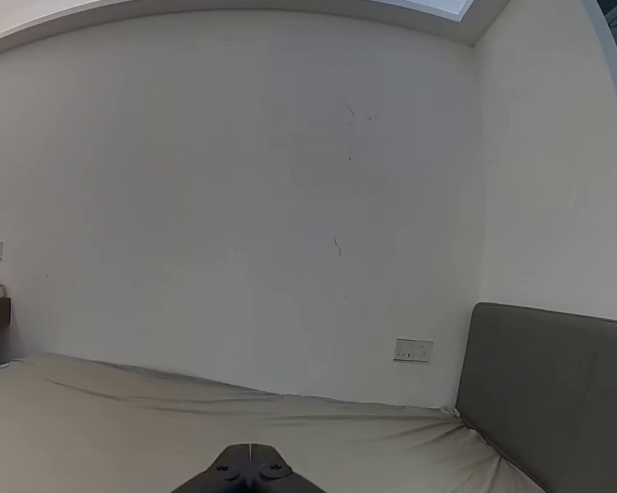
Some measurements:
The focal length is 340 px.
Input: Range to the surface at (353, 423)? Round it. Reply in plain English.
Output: The surface at (353, 423) lies at roughly 111 centimetres from the camera.
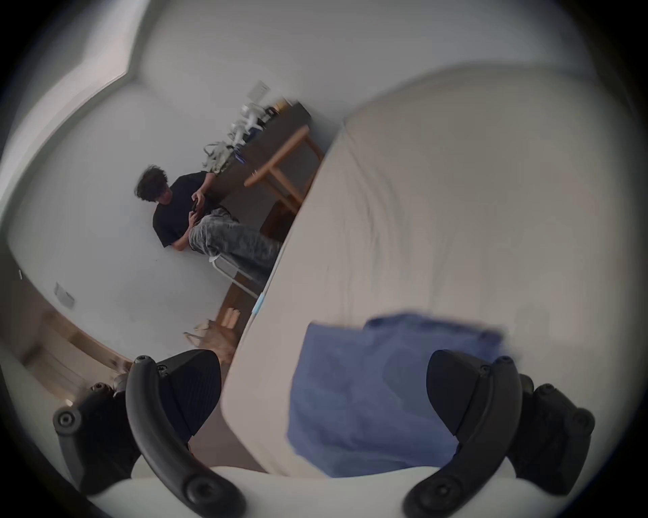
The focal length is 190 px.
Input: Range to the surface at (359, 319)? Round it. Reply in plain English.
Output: The surface at (359, 319) lies at roughly 27 centimetres from the camera.
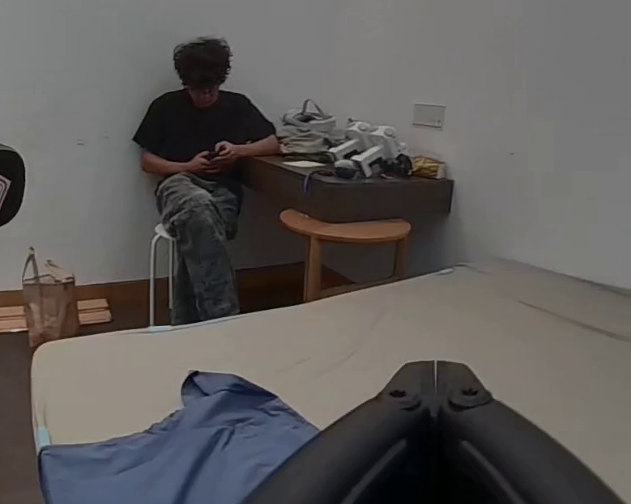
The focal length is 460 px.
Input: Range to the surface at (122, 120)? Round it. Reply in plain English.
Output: The surface at (122, 120) lies at roughly 192 centimetres from the camera.
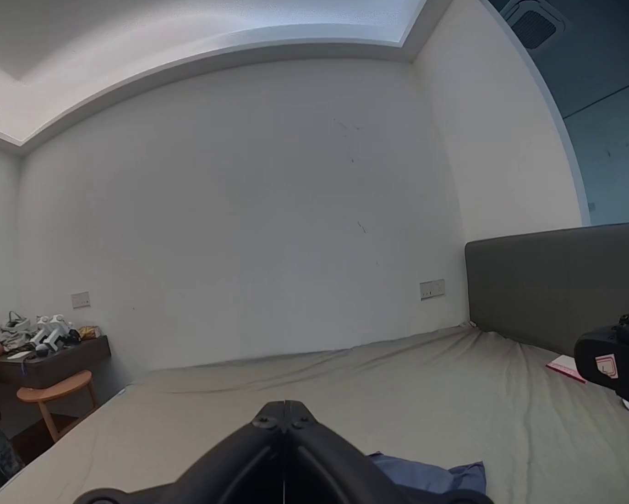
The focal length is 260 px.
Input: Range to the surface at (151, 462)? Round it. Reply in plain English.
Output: The surface at (151, 462) lies at roughly 45 centimetres from the camera.
